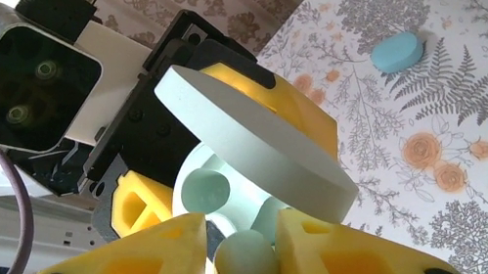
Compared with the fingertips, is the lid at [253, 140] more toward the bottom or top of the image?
top
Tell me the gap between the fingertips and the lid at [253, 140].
28 mm
